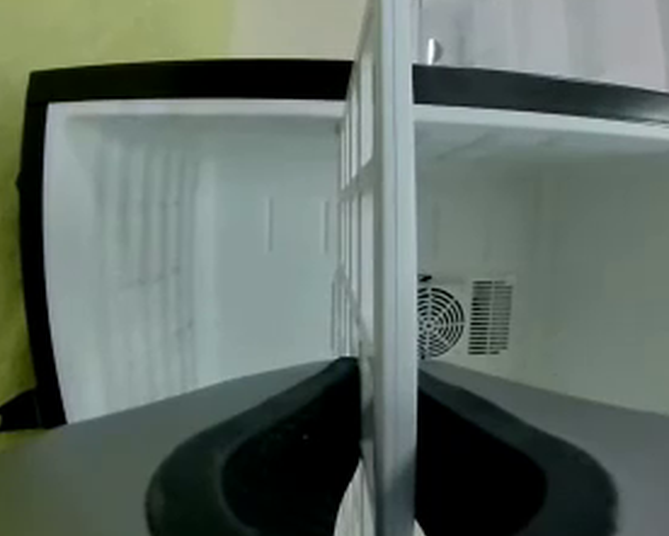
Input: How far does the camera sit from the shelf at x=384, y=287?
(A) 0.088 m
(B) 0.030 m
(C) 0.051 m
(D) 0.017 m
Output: A
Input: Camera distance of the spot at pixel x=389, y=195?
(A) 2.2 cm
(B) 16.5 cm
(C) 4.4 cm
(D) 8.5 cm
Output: D
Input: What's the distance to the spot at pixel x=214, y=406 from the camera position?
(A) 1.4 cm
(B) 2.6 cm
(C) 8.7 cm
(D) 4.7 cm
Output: C
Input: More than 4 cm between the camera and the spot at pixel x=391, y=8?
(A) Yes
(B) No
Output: A
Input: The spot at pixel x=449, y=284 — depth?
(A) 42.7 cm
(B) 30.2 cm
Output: B
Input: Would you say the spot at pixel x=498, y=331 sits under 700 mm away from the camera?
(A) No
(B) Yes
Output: B
